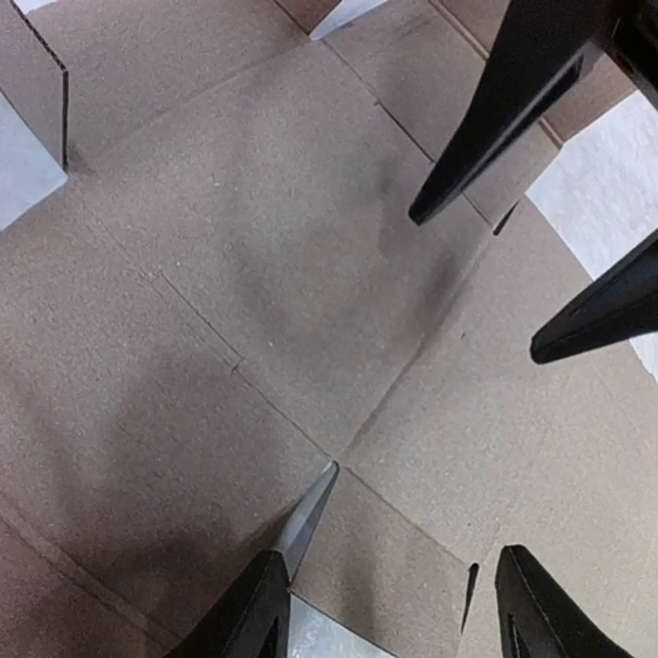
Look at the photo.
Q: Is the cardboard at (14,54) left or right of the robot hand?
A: Left
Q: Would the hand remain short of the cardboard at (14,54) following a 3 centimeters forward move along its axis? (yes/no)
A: Yes
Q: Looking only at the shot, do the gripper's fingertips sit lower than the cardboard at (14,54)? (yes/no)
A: Yes
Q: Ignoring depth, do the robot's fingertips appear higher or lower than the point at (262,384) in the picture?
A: Lower
